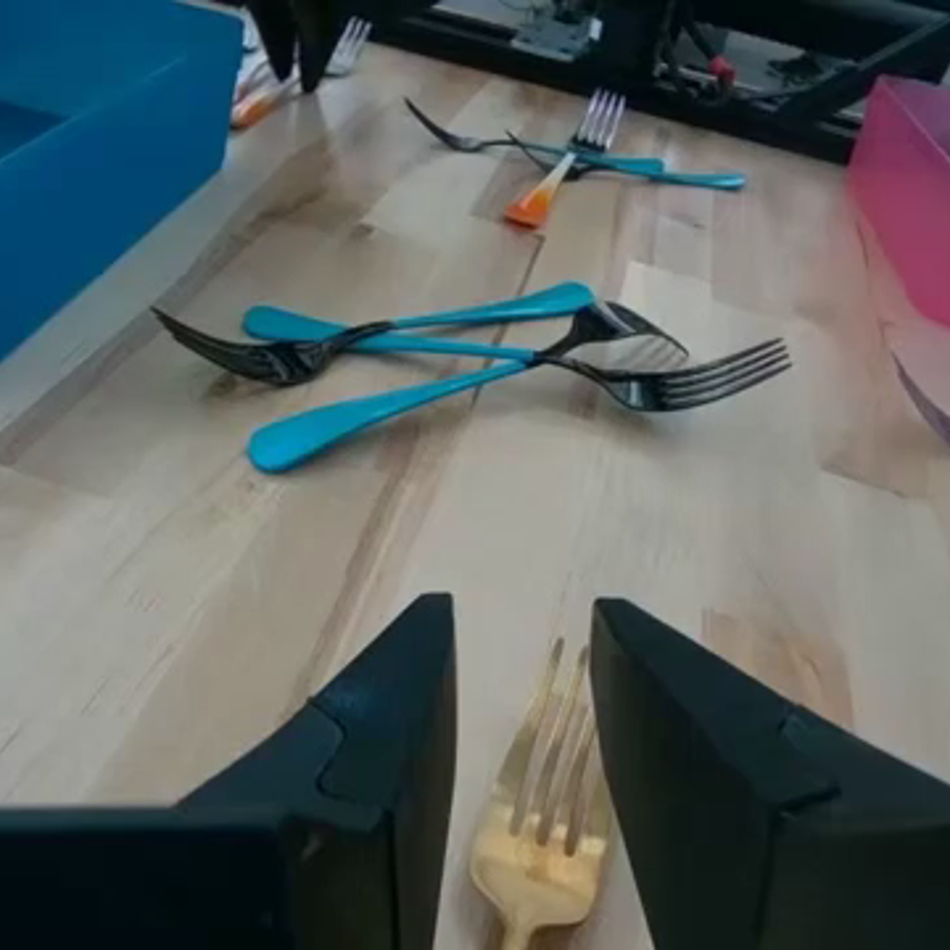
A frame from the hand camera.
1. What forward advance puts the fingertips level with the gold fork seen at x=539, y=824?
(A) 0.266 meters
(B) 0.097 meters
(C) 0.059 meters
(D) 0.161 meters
C
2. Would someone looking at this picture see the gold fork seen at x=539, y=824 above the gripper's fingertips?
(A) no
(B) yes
A
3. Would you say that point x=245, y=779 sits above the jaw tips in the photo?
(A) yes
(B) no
B
